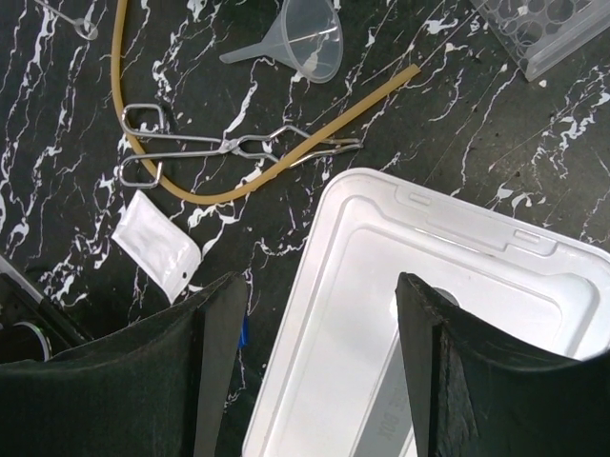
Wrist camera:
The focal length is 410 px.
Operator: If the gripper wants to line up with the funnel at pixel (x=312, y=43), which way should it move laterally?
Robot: left
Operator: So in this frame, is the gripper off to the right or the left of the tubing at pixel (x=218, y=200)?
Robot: right
